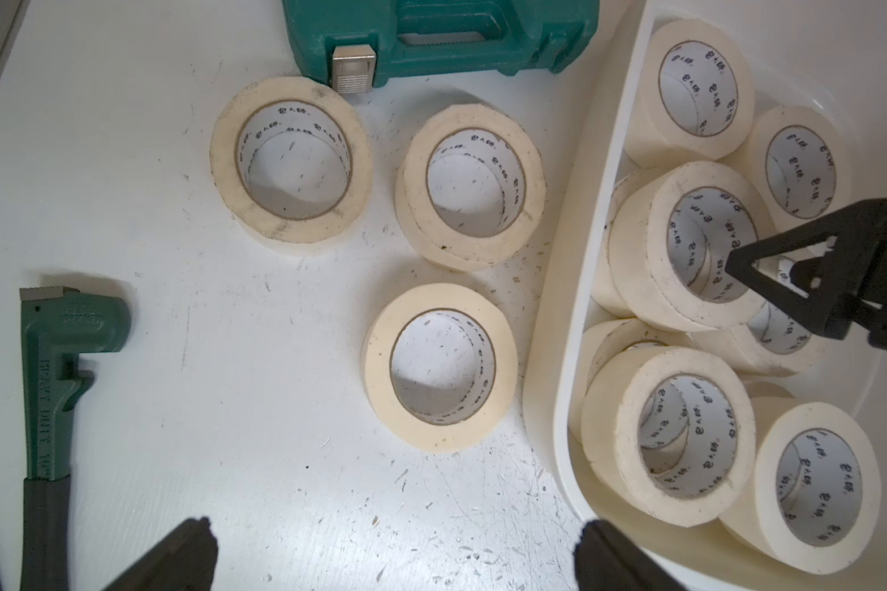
EE-frame vertical error the teal tool case near 434,30: up: 5.9 inches
the teal tool case near 434,30 forward separation from the jaw tips along the approach axis: 12.6 inches
the art tape roll near 442,331 approach depth from fingertips: 8.5 inches
the teal tool case near 434,30 side-to-side offset from the jaws: right: 1.2 inches
